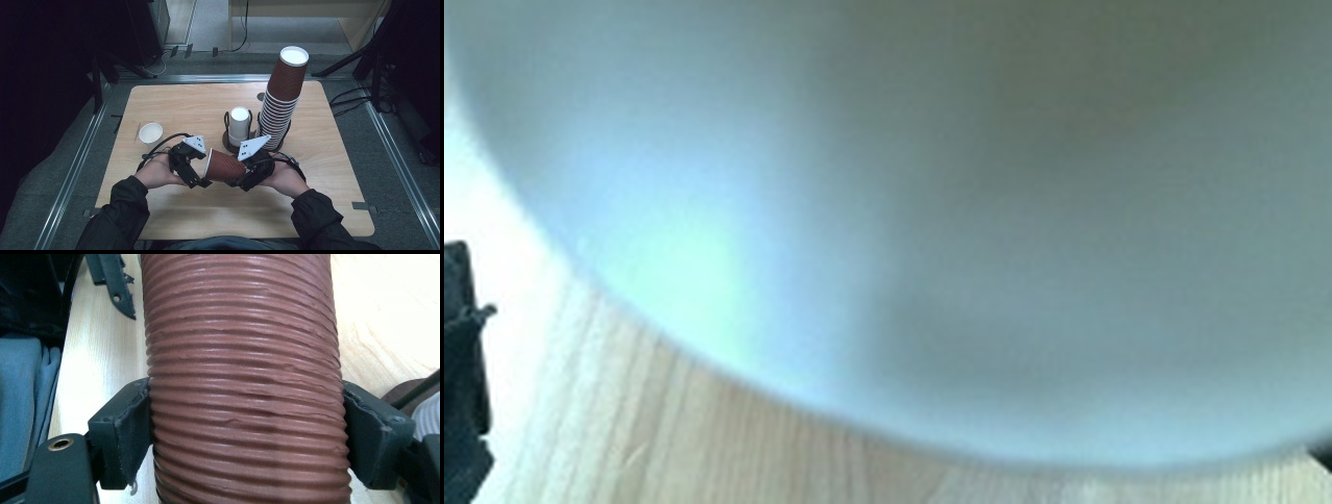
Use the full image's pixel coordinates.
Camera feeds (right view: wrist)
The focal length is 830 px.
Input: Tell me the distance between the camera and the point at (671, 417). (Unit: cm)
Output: 17.2
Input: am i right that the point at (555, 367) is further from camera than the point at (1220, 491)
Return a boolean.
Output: false
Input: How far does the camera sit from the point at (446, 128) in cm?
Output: 17.6
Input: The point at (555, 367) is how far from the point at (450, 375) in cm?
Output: 9.5
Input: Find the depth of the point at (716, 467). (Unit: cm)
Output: 17.2
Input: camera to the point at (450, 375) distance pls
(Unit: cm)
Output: 7.7
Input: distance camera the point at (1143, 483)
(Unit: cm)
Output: 19.8
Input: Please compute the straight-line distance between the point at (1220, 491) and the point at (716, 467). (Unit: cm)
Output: 11.9
